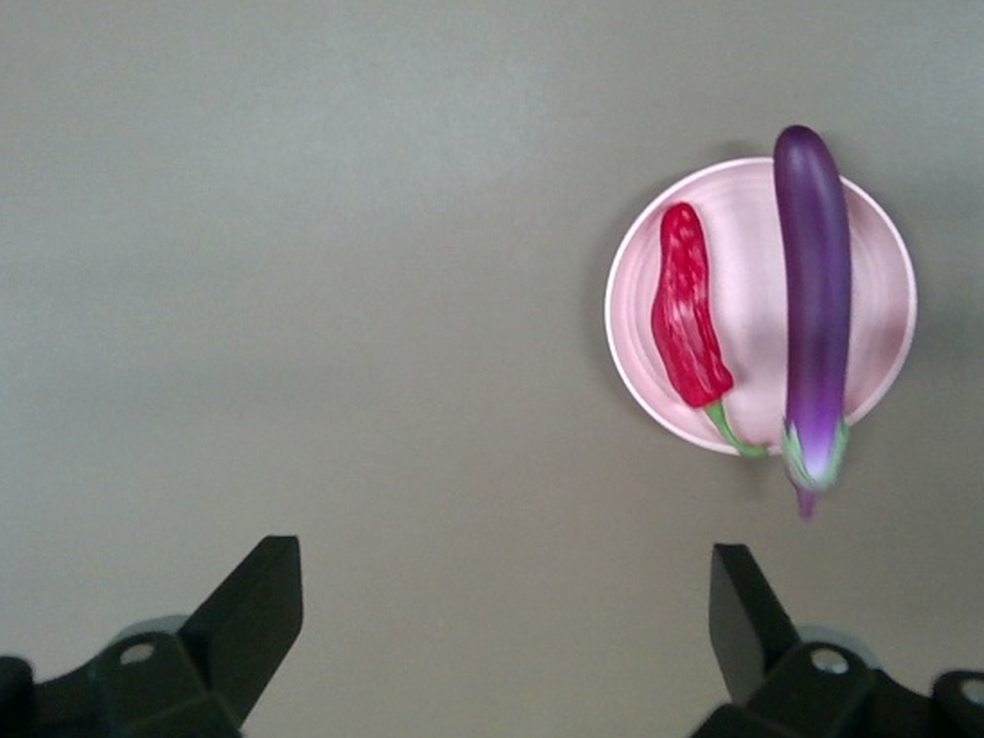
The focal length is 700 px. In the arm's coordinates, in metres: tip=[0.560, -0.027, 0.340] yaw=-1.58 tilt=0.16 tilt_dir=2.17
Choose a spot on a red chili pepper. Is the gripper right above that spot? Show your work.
Red chili pepper: pixel (682, 323)
Going straight down, the gripper lands at: (600, 321)
Error right in the picture ≈ 0.056 m
Error up in the picture ≈ 0.007 m
Picture right, in the arm's axes = (cos(yaw), sin(yaw)) = (cos(-1.58), sin(-1.58)) = (-0.009, -1.000)
Picture up, in the arm's axes = (-sin(yaw), cos(yaw)) = (1.000, -0.009)
Move = error right × picture right + error up × picture up = 0.056 × (-0.009, -1.000) + 0.007 × (1.000, -0.009) = (0.006, -0.056) m
New position = tip + move = (0.560, -0.027) + (0.006, -0.056) = (0.566, -0.083) m
Length of the move = √(0.006² + (-0.056)²) = 0.056 m
Lined up (within 0.02 m)? 0.056 ≥ 0.02, so no
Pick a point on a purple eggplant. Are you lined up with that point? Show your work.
Purple eggplant: pixel (810, 195)
Going straight down, the gripper lands at: (600, 321)
Error right in the picture ≈ 0.124 m
Error up in the picture ≈ 0.088 m
Picture right, in the arm's axes = (cos(yaw), sin(yaw)) = (cos(-1.58), sin(-1.58)) = (-0.009, -1.000)
Picture up, in the arm's axes = (-sin(yaw), cos(yaw)) = (1.000, -0.009)
Move = error right × picture right + error up × picture up = 0.124 × (-0.009, -1.000) + 0.088 × (1.000, -0.009) = (0.087, -0.125) m
New position = tip + move = (0.560, -0.027) + (0.087, -0.125) = (0.647, -0.152) m
Length of the move = √(0.087² + (-0.125)²) = 0.152 m
Lined up (within 0.02 m)? 0.152 ≥ 0.02, so no
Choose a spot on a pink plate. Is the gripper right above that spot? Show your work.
Pink plate: pixel (731, 195)
Going straight down, the gripper lands at: (600, 321)
Error right in the picture ≈ 0.088 m
Error up in the picture ≈ 0.088 m
Picture right, in the arm's axes = (cos(yaw), sin(yaw)) = (cos(-1.58), sin(-1.58)) = (-0.009, -1.000)
Picture up, in the arm's axes = (-sin(yaw), cos(yaw)) = (1.000, -0.009)
Move = error right × picture right + error up × picture up = 0.088 × (-0.009, -1.000) + 0.088 × (1.000, -0.009) = (0.087, -0.089) m
New position = tip + move = (0.560, -0.027) + (0.087, -0.089) = (0.647, -0.116) m
Length of the move = √(0.087² + (-0.089)²) = 0.124 m
Lined up (within 0.02 m)? 0.124 ≥ 0.02, so no
